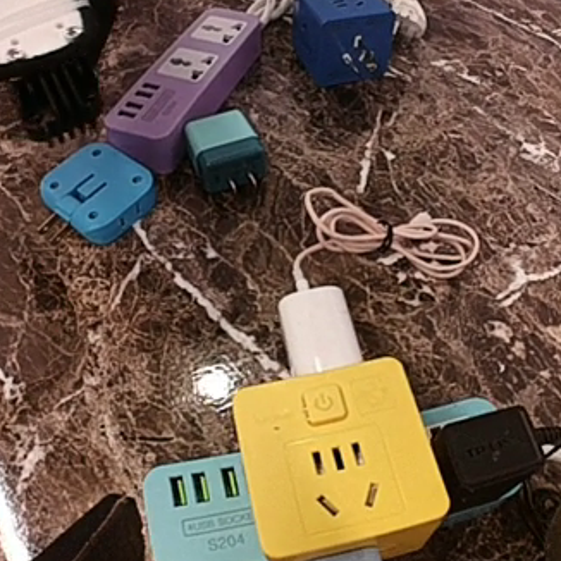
Prompt: Tap the yellow socket block at [339, 465] on its right side, camera view. Does the yellow socket block at [339, 465] end up closer or farther, relative to the purple power strip?
A: farther
B: closer
Response: B

Prompt: If the image is given a quarter turn counterclockwise, would the purple power strip end up above or below the yellow socket block at [339, 465]?
A: below
B: above
Response: A

Prompt: Sweeping a ruler's edge bottom-to-top across the picture, which object does it meet first, the yellow socket block at [339, 465] or the purple power strip?
A: the purple power strip
B: the yellow socket block
Response: B

